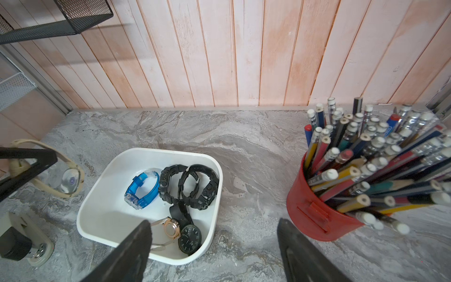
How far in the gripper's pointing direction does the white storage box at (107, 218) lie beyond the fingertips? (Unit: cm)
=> About 14.3 cm.
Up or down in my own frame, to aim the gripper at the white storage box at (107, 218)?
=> Down.
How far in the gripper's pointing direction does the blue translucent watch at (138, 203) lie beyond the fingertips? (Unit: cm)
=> About 16.0 cm.
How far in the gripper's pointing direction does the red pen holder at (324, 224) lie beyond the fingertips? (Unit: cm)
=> About 7.1 cm.
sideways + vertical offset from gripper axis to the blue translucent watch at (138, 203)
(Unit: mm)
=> 154 mm left; 154 mm down.
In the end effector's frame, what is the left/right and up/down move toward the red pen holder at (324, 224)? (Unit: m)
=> 0.136 m right; 0.090 m down.
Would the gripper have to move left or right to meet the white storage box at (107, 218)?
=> Left.
